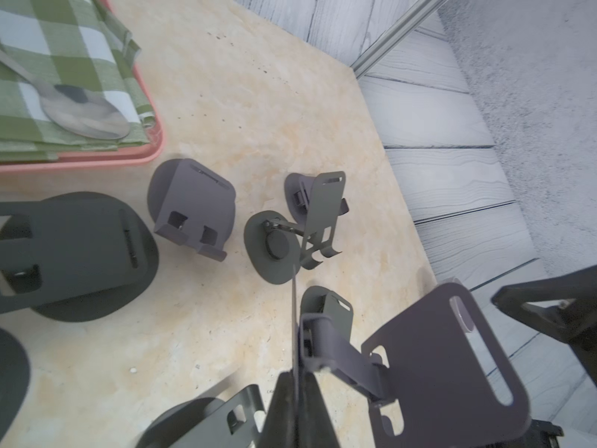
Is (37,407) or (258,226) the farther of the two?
(258,226)

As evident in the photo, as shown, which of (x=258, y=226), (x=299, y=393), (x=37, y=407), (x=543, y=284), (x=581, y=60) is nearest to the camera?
(x=299, y=393)

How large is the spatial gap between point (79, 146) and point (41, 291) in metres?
0.096

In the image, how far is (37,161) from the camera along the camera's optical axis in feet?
0.523

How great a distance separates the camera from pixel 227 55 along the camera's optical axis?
0.349m

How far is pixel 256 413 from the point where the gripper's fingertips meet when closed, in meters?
0.156

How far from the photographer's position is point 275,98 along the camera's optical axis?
0.400 m

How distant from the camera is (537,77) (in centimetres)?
54.2

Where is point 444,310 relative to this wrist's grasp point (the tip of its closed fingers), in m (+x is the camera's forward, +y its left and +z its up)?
(0.026, -0.072, 0.017)

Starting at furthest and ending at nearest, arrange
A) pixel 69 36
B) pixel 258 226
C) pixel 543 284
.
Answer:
pixel 258 226 → pixel 69 36 → pixel 543 284

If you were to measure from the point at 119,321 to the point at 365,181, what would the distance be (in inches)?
19.13

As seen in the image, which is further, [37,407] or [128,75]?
[128,75]

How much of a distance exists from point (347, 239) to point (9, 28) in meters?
0.397

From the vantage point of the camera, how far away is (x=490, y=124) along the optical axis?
0.595 m

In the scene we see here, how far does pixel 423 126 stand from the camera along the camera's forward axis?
0.667 metres

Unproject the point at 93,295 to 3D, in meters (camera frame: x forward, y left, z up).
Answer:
(0.159, 0.136, -0.045)

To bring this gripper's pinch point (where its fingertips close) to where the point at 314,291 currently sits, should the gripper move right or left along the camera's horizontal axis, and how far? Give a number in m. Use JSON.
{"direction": "right", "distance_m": 0.024}

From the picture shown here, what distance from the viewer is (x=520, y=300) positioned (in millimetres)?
154

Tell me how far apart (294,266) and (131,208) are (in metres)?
0.181

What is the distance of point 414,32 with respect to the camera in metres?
0.656

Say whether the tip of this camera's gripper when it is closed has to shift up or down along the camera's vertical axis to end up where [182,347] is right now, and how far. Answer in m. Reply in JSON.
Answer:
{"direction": "down", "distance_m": 0.035}

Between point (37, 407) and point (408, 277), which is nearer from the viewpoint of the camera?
point (37, 407)

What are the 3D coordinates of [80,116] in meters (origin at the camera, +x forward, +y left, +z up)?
(0.174, 0.154, 0.070)

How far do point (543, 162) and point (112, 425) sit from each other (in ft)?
2.571

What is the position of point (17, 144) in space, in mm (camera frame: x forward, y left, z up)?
(149, 171, 45)

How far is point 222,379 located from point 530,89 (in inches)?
29.44

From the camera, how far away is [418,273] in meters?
0.601
